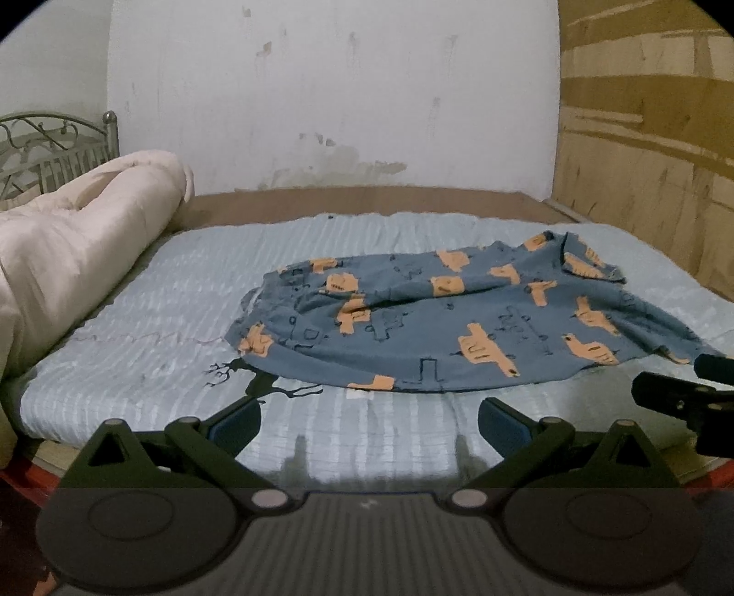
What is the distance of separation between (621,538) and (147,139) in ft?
6.649

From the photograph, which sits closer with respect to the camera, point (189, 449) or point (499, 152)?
point (189, 449)

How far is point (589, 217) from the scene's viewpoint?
1136 millimetres

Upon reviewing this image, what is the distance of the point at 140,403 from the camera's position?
24.2 centimetres

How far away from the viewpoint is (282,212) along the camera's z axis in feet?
3.492

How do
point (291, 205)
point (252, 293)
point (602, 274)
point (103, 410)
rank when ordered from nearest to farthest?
point (103, 410) < point (252, 293) < point (602, 274) < point (291, 205)

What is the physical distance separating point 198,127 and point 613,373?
1.801 m

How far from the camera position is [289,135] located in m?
1.366

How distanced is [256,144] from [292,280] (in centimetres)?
127.2

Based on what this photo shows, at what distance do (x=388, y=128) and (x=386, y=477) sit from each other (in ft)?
4.893

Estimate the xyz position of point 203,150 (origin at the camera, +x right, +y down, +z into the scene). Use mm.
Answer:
(-827, -827, 1382)

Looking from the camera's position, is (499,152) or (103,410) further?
(499,152)

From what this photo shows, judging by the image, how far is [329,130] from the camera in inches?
53.57

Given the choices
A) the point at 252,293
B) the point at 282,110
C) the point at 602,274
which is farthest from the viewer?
the point at 282,110

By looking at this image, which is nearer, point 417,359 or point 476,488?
point 476,488

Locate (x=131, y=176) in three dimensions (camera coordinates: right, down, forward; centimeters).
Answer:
(-62.1, -36.8, 66.2)

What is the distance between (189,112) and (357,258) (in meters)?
1.462

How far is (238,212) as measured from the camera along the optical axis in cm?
110.9

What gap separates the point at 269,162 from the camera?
143.2 cm

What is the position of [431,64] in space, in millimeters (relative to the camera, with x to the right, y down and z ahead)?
(270, -1126, 1182)

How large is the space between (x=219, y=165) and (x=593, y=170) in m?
1.689

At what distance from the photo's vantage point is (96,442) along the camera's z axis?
0.067 m

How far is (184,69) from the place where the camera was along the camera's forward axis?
1.145 meters
